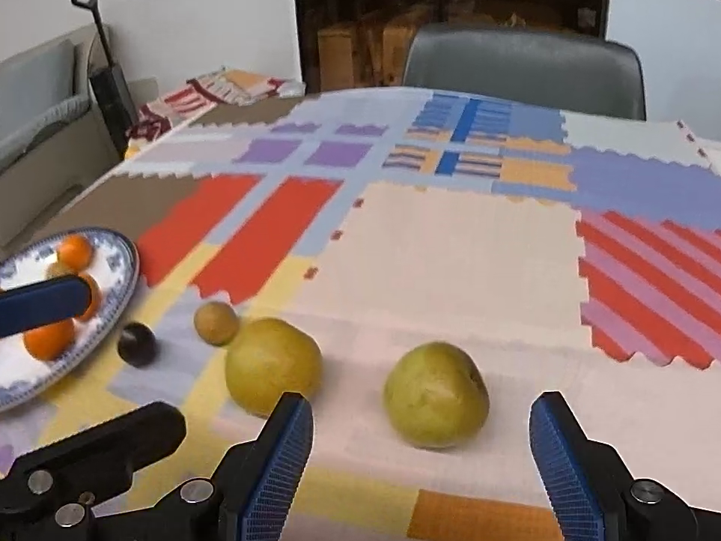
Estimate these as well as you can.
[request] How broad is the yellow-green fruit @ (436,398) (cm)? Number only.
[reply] 4.5
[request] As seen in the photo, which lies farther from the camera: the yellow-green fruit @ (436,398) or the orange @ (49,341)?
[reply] orange
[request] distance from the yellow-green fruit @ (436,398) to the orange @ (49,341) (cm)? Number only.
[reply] 25.2
